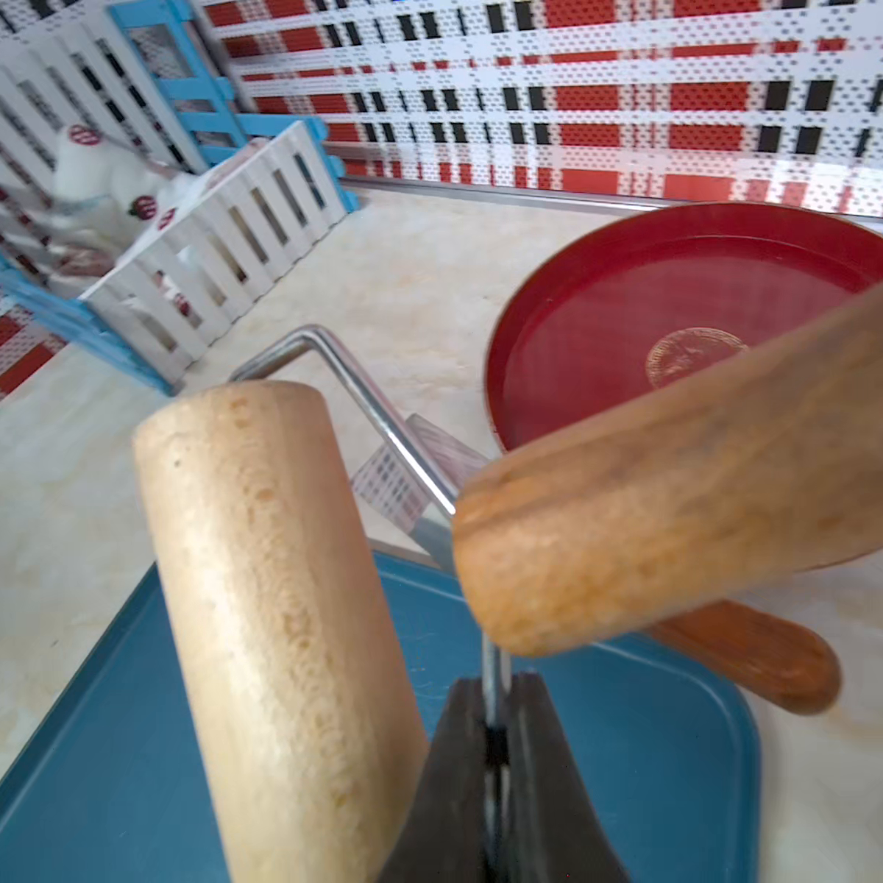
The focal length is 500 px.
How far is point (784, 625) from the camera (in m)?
0.16
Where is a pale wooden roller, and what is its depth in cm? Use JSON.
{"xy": [313, 743], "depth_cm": 8.9}
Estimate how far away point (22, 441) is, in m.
0.49
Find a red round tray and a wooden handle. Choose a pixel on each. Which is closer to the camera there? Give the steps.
Red round tray: pixel (686, 283), depth ~ 39.5 cm
Wooden handle: pixel (769, 654), depth ~ 16.0 cm
Compare the depths: 16.0 < 39.5
Answer: wooden handle
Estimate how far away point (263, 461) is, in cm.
10.1
